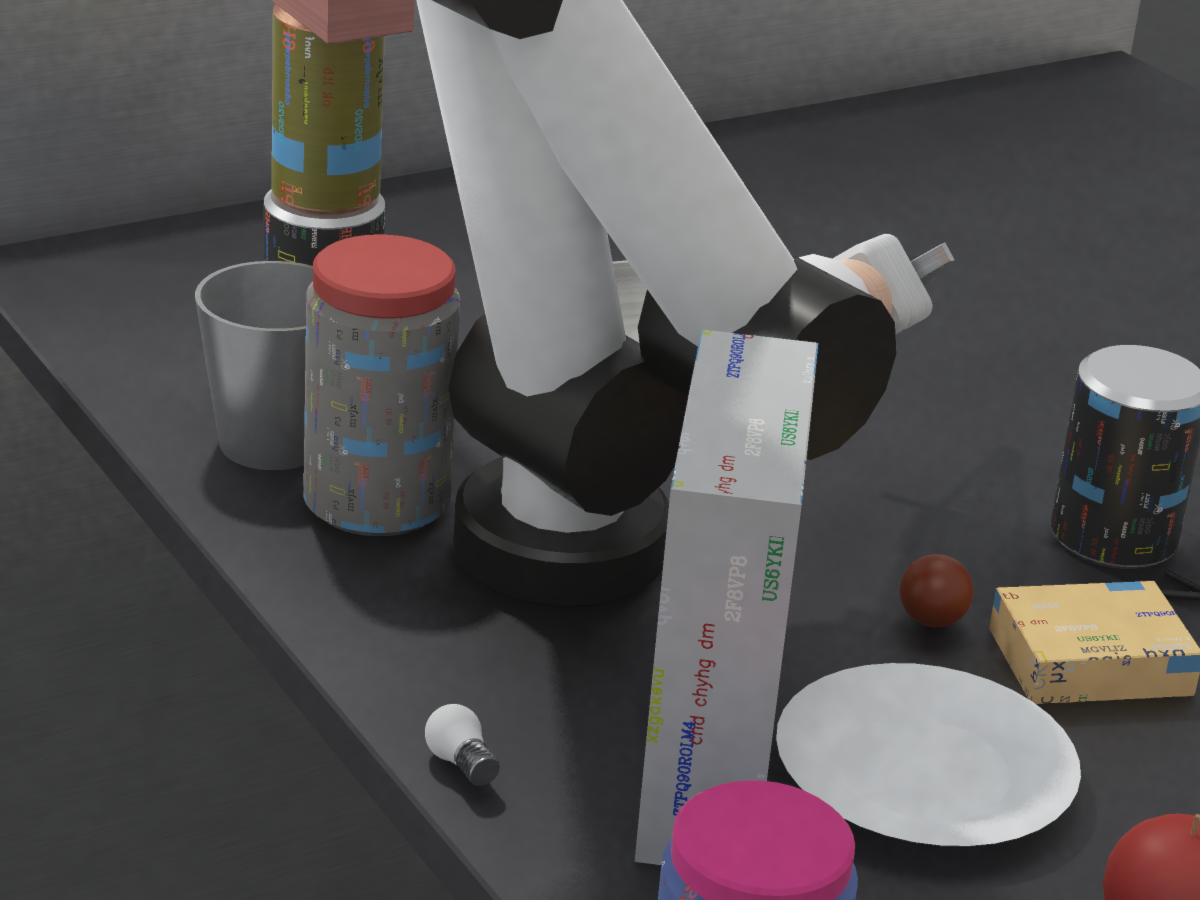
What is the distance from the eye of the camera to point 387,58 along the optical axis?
1.827 meters

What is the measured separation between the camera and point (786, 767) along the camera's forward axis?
126.0 centimetres

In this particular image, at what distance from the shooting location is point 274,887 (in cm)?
214.4

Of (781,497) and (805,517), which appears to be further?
(805,517)

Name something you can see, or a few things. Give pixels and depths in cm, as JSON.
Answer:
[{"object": "cup", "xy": [257, 359], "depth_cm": 145.4}, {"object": "box", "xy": [726, 573], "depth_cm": 112.8}]

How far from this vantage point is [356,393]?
4.583 ft

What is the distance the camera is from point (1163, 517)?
1456 mm

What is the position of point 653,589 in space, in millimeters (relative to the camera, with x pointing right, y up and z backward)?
(29, -77, -1420)

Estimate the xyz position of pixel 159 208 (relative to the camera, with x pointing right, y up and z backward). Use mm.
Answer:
(-305, 167, -1786)

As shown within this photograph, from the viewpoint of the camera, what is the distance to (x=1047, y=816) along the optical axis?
48.86 inches

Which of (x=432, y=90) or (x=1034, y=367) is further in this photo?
(x=432, y=90)

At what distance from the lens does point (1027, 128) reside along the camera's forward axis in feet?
6.706

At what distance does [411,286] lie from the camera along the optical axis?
1381 mm

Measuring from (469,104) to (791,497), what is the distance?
269 mm

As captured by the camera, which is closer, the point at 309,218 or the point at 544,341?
the point at 544,341

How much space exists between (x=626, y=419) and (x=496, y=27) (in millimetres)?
259

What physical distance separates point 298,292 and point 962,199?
0.601 m

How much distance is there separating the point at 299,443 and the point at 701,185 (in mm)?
351
